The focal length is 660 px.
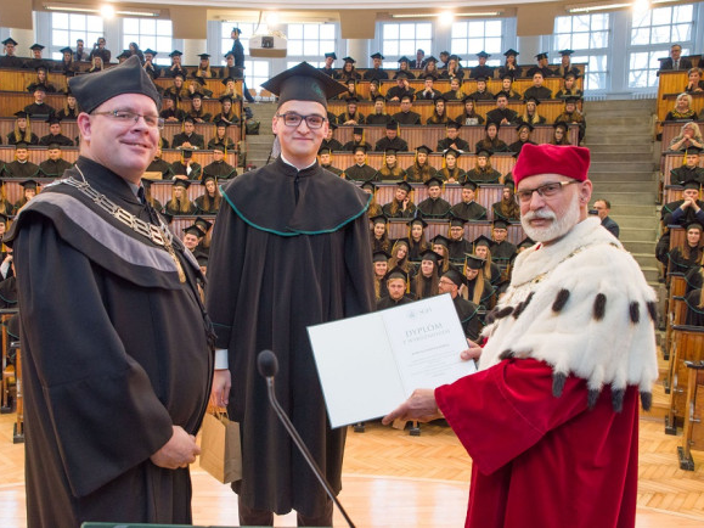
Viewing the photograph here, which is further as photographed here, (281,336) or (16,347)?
(16,347)

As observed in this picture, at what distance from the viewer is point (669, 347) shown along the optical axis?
719 cm

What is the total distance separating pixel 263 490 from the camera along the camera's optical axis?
95.1 inches

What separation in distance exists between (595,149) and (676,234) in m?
5.25

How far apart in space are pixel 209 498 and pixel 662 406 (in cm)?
432

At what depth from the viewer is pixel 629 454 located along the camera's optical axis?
1.82m

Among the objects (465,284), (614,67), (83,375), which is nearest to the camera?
(83,375)

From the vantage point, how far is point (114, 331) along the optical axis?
161 cm

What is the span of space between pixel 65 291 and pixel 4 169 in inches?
387

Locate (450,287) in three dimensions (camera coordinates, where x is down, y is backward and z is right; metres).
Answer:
(0.24, -6.58, 0.98)

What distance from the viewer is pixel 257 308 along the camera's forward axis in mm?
2420

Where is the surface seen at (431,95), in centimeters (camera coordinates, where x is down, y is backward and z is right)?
(-356, -1397, 167)

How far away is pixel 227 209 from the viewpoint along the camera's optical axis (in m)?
2.48

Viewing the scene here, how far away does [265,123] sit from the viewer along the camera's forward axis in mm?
15498

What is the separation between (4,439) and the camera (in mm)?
5244

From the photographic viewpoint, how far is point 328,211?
2.48 meters

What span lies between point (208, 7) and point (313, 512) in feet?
52.4

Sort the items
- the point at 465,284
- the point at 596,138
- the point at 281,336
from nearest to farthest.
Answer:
the point at 281,336
the point at 465,284
the point at 596,138

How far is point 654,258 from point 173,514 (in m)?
9.21

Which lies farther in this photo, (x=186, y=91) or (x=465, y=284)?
(x=186, y=91)

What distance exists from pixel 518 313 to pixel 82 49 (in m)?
16.2

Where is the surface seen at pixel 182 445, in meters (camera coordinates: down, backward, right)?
(0.47, -1.71, -0.44)

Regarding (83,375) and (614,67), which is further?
(614,67)
